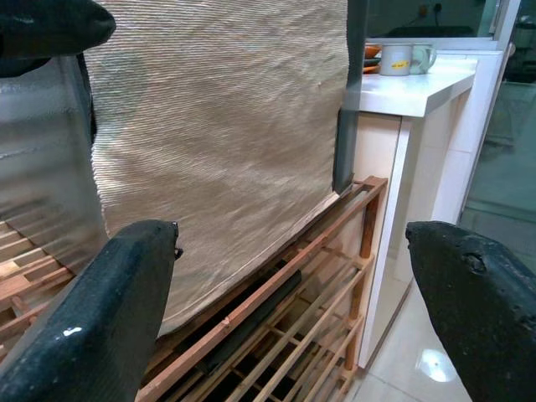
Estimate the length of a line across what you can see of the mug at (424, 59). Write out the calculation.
Real size ≈ 6.0 cm
Opposite edges: (412, 58), (434, 61)
Size in pixels = √((434 - 412)² + (61 - 58)²) = 22 px
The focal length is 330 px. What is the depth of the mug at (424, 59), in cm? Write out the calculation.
Depth = focal length × real size / size in pixels = 330 × 6.0 / 22 = 90.0 cm
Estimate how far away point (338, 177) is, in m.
0.504
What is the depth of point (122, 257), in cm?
6.8
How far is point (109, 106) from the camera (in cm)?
20.7
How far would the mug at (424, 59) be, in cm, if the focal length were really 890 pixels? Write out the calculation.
Depth = focal length × real size / size in pixels = 890 × 6.0 / 22 = 242.7 cm
